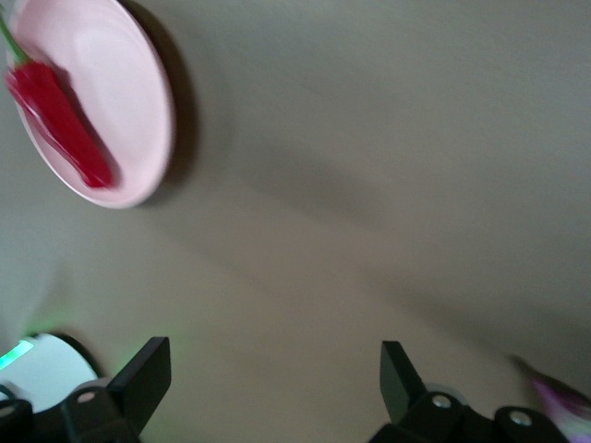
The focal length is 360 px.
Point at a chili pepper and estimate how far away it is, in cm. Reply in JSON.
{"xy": [31, 82], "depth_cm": 33.1}
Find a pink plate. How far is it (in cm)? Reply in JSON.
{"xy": [102, 54], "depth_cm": 32.4}
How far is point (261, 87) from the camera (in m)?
0.278
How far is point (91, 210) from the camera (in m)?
0.416
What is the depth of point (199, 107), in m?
0.306
